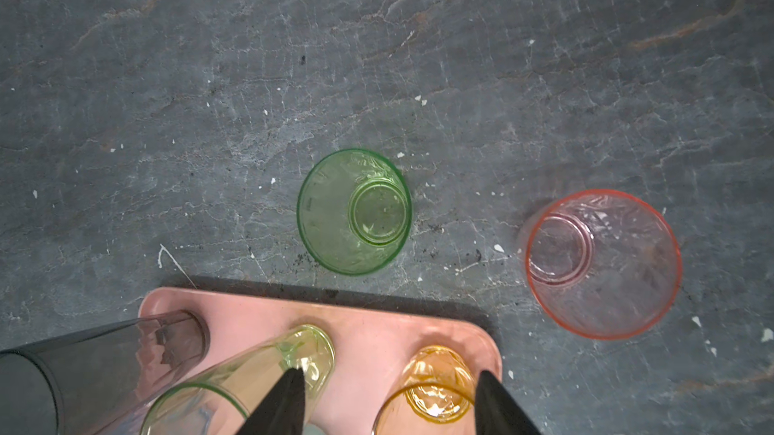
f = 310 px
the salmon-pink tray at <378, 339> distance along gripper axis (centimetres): 15.1
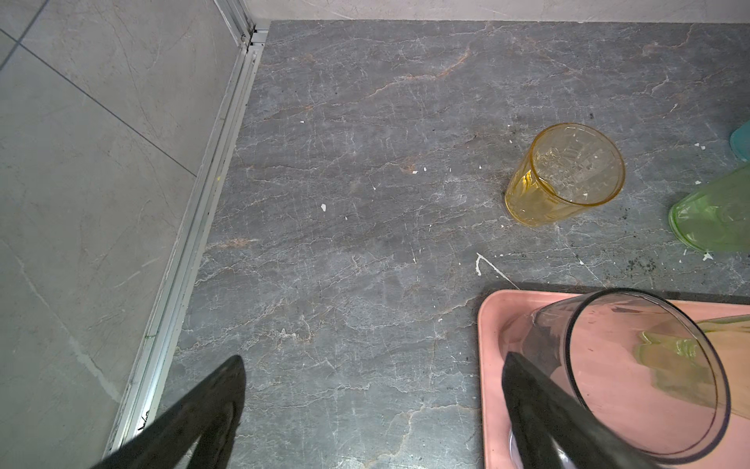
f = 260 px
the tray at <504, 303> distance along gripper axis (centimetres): 16.0
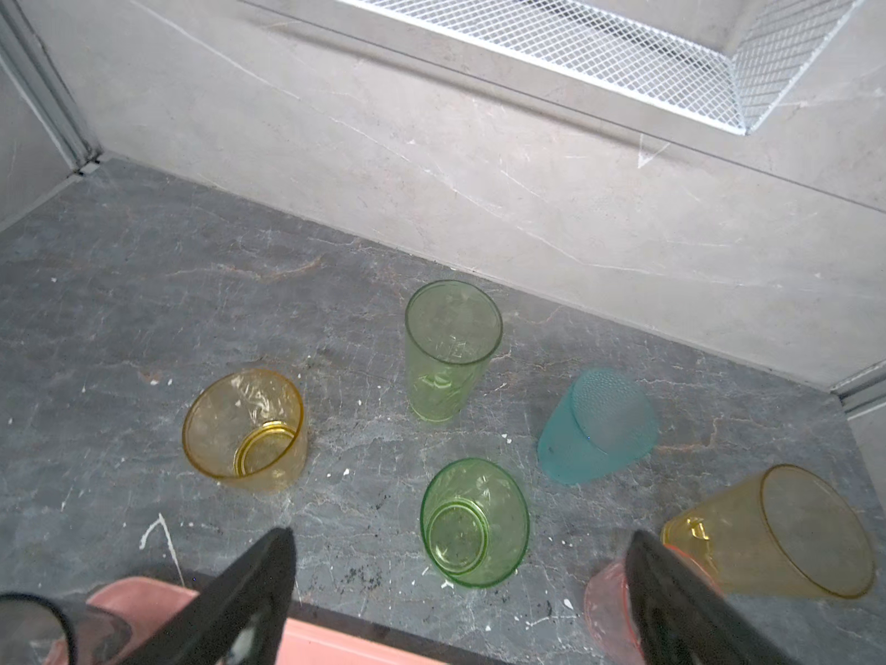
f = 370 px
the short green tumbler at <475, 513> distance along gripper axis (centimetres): 18.8
